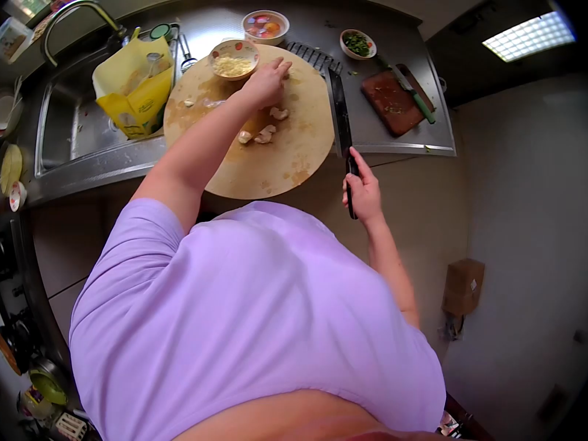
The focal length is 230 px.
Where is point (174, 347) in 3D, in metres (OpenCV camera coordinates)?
(-0.078, 0.086, 0.118)

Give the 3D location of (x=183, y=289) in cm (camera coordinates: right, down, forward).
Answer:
(-8.4, 5.3, 15.3)

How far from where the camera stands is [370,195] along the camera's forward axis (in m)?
0.40

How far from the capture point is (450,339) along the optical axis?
167.9cm

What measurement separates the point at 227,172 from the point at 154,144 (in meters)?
0.23

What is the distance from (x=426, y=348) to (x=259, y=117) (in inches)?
20.50

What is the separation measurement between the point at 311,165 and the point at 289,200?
0.76 metres

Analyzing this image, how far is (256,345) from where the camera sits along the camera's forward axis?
0.482ft

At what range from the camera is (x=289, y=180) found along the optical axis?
0.48 meters

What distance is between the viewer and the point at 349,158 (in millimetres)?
416

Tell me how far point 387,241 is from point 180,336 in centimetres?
37.0

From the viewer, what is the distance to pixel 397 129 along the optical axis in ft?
1.88

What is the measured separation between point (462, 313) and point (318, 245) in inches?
87.78

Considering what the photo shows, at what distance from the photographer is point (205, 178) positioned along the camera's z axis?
0.28 meters

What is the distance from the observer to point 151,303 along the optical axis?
0.13 meters

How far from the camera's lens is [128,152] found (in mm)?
464

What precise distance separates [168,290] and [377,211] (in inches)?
14.23

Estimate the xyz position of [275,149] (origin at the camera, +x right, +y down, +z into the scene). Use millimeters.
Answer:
(-40, -155, 477)
